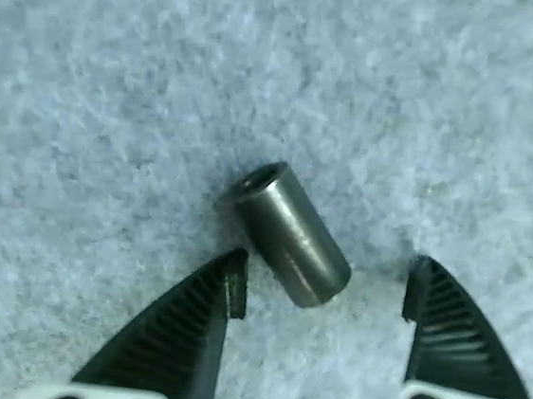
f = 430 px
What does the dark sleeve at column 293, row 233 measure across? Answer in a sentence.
The real-world width of the dark sleeve at column 293, row 233 is close to 0.017m.
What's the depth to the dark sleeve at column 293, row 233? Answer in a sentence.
The estimated depth of the dark sleeve at column 293, row 233 from the camera is 0.099m.
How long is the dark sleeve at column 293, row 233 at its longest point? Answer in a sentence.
The actual length of the dark sleeve at column 293, row 233 is close to 0.037m.
